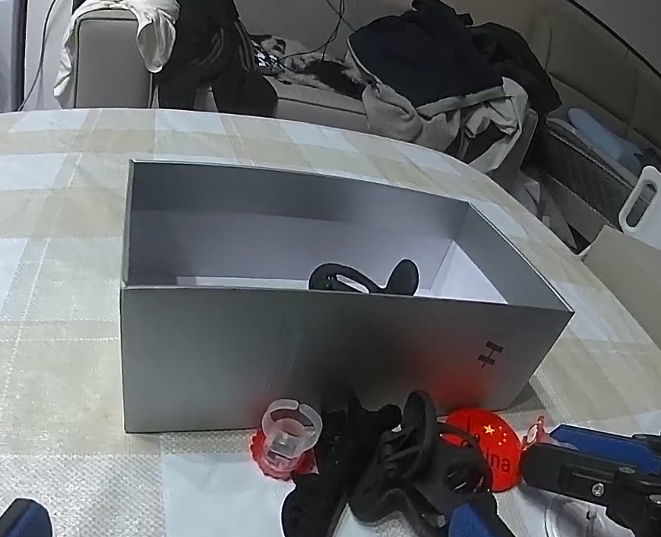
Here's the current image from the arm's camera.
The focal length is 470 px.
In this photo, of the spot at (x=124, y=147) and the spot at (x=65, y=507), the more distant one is the spot at (x=124, y=147).
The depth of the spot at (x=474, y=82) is 1.26 m.
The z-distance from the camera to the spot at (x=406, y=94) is 1.23 m.
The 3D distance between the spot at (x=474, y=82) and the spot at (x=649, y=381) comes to 1.15 m.
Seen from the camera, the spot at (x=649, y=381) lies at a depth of 0.31 m.
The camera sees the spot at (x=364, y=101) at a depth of 1.22 m.
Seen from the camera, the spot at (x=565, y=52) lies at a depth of 1.96 m.
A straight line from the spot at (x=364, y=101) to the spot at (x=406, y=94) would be 0.12 m long.
